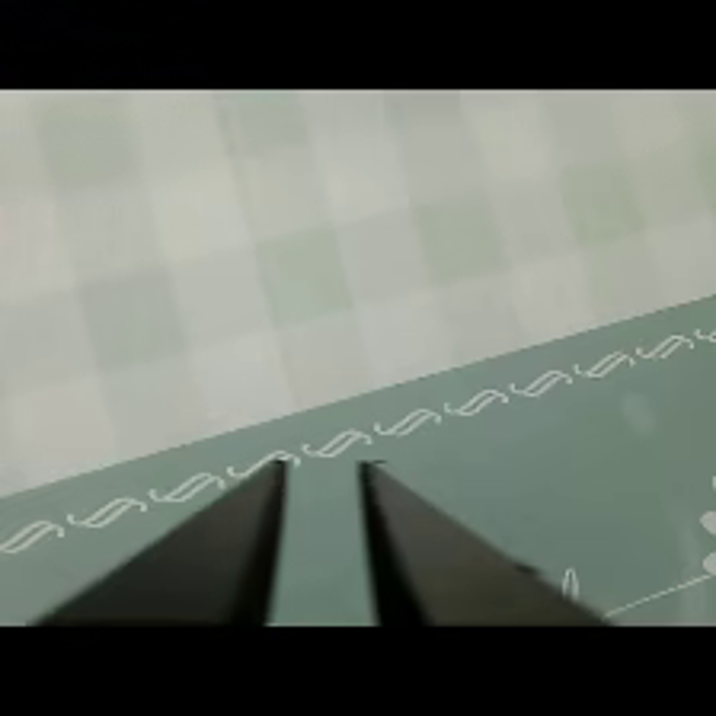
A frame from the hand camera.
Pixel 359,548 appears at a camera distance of 347 mm.
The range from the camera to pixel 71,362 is 325 mm.
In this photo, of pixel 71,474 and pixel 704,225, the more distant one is pixel 704,225.
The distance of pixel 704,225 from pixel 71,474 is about 329 mm.
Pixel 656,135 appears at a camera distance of 388 mm.
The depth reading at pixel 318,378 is 346 mm.
